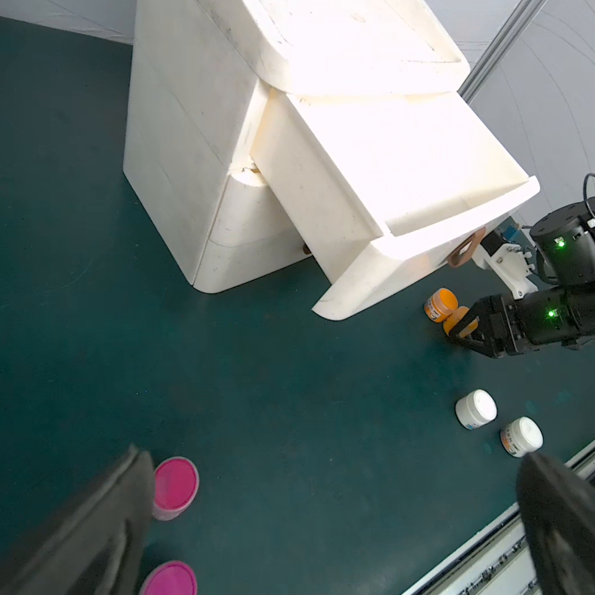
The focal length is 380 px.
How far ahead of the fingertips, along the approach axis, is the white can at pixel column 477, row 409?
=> 0.249 m
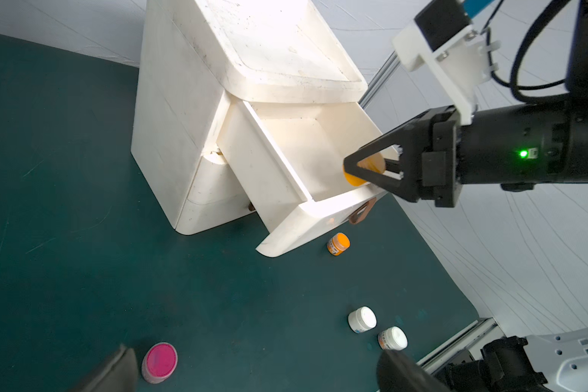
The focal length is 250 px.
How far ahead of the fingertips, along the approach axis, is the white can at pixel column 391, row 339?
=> 0.234 m
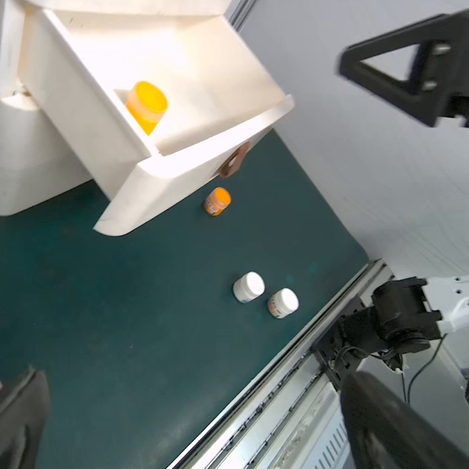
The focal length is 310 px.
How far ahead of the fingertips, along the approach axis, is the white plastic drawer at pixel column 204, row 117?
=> 0.306 m
